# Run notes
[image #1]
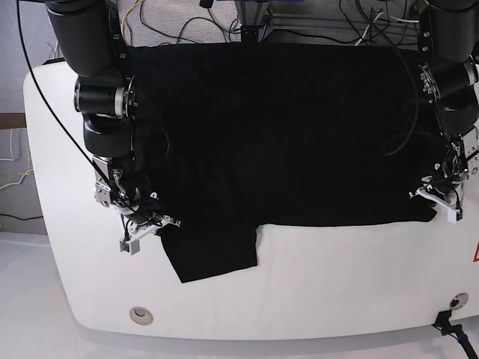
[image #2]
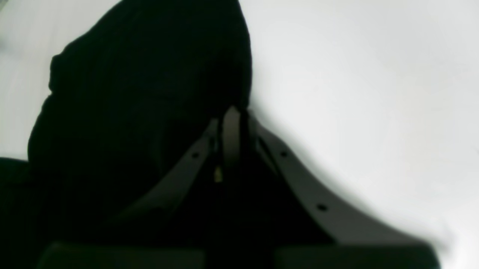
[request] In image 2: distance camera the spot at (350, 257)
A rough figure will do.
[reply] 4 cm.
